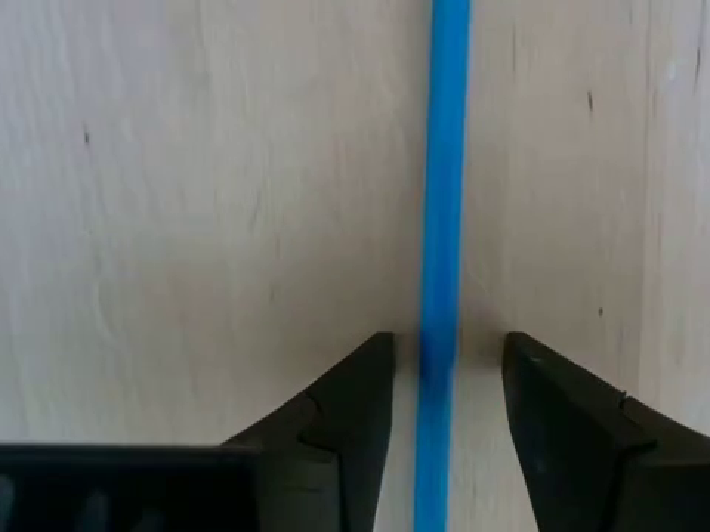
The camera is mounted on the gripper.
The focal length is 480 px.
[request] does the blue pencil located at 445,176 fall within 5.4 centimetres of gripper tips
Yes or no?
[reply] yes
